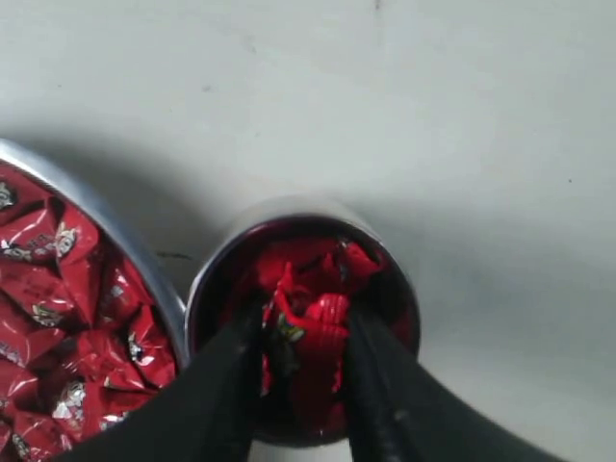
Operator: Would a move to the left bring the gripper in line with the red candy @ (26, 238)? Reply YES or NO.
Robot: YES
Operator: Compute the depth of the red candy @ (26, 238) in camera coordinates. Roughly is fine.
Robot: About 18 centimetres.
